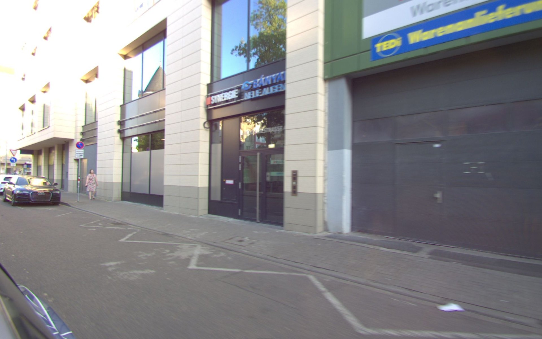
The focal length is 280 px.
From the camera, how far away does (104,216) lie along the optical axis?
11.2 m

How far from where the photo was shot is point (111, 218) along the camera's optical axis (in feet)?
34.9

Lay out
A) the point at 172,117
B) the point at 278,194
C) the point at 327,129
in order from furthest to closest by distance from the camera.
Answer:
the point at 278,194
the point at 172,117
the point at 327,129

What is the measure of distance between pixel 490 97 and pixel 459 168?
146 cm

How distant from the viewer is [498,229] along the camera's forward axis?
5.41 metres

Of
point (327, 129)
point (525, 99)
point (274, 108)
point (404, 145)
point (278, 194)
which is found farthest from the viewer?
point (278, 194)

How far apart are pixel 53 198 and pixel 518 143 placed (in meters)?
17.8

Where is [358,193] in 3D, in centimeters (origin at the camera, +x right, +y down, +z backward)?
(238, 61, -728)

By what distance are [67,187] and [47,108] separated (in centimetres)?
719

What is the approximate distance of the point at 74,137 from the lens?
68.3ft

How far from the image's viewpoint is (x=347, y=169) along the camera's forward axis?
23.4ft

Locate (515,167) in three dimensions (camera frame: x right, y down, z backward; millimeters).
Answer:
(4673, -28, -5299)

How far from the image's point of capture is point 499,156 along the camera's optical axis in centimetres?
548

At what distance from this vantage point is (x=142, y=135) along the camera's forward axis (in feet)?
47.8

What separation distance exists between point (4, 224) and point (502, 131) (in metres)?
13.0

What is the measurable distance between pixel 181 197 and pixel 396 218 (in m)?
8.00

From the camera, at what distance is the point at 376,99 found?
700 cm

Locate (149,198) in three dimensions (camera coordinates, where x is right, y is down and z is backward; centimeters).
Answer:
(-584, 146, -1400)

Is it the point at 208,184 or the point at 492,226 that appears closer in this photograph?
the point at 492,226

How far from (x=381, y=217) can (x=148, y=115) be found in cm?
1176

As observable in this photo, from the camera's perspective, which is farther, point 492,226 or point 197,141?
point 197,141

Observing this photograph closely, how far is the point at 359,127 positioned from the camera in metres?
7.91

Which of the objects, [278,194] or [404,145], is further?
[278,194]
